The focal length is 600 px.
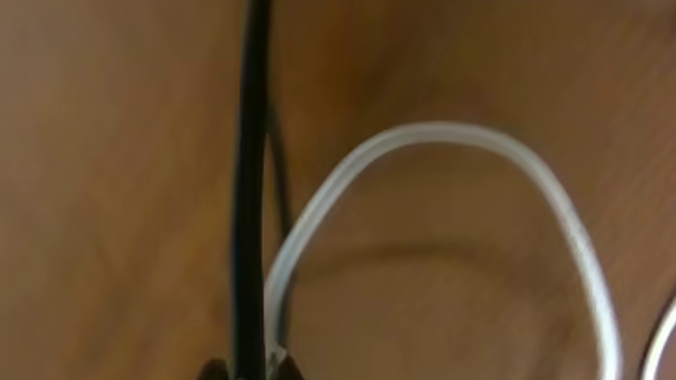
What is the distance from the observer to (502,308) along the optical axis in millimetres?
202

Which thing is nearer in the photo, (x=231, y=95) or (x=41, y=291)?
(x=231, y=95)

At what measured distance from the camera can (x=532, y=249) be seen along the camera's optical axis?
0.660 ft

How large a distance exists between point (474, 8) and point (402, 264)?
89mm

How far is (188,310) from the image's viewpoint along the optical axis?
0.772 ft

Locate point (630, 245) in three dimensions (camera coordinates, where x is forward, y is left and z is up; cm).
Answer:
(19.4, -8.5, -1.7)

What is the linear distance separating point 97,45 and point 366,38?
0.12m

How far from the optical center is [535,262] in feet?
0.66

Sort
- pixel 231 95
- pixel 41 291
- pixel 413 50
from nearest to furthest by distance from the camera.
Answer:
1. pixel 413 50
2. pixel 231 95
3. pixel 41 291

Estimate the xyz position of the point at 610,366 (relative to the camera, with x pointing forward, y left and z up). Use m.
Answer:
(0.192, -0.079, -0.052)

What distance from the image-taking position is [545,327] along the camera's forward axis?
0.20 m

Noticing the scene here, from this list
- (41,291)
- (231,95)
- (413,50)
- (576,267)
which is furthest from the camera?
(41,291)

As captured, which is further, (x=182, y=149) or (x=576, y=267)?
(x=182, y=149)

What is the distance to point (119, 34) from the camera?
0.26 meters

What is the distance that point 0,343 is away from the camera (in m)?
0.26

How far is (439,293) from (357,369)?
0.04 meters

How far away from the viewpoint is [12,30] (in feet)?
0.91

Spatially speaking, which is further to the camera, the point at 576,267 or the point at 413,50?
the point at 413,50

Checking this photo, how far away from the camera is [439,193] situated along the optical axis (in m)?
0.21

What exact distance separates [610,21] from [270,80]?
113 mm

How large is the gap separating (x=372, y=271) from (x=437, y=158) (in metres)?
0.04

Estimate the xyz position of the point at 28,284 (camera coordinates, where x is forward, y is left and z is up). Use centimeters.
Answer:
(26.1, 14.4, -4.4)

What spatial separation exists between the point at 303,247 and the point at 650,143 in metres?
0.11
